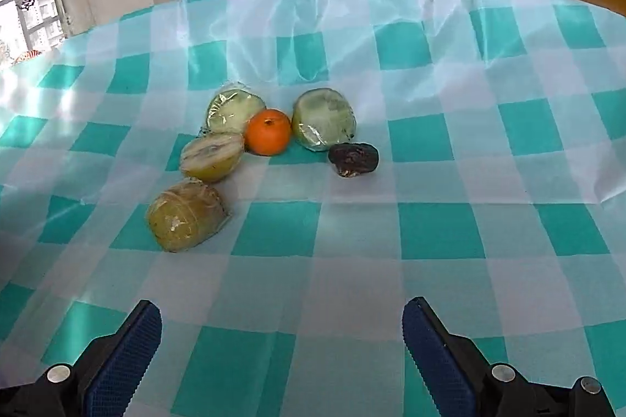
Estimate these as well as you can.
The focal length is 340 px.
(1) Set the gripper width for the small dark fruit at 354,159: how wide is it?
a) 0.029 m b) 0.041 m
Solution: a
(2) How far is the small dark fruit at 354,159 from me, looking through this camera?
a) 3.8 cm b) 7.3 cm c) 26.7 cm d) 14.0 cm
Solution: c
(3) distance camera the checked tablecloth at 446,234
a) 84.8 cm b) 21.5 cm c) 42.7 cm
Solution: b
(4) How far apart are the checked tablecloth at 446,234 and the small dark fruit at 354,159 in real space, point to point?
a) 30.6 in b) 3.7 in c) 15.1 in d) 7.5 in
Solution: b
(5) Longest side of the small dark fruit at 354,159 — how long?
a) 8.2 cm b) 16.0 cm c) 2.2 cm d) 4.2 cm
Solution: d
